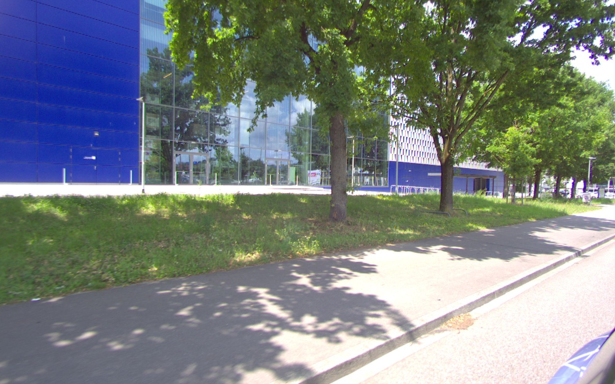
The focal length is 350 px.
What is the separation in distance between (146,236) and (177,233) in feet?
2.24

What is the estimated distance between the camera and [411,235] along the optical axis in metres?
9.40

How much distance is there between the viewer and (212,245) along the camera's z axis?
648 cm

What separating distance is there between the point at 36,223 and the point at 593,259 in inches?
484

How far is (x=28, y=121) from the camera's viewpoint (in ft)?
59.0

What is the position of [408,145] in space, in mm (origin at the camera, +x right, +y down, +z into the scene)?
(12869, -5740, 45169)

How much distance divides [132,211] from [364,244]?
5.87m

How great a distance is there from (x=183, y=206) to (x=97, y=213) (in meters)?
2.51

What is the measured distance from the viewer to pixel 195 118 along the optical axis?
1358 inches

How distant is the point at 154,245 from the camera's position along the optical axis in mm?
6497

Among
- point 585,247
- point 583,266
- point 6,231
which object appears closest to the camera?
point 6,231

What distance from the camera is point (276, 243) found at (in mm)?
7074

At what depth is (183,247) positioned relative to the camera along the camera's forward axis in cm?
662

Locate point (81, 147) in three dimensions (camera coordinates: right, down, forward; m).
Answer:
(-13.07, -2.46, 19.74)

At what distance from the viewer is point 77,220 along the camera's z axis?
26.1ft

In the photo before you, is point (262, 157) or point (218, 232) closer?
point (218, 232)

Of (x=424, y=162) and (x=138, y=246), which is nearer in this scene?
(x=138, y=246)

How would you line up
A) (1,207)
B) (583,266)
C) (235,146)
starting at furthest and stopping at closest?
(235,146), (1,207), (583,266)

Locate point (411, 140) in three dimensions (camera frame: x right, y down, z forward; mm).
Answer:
(13257, -6354, 45484)

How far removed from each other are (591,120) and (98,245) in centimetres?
3890

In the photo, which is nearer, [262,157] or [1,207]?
[1,207]

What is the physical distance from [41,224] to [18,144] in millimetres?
14252

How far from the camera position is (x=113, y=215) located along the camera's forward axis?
874cm
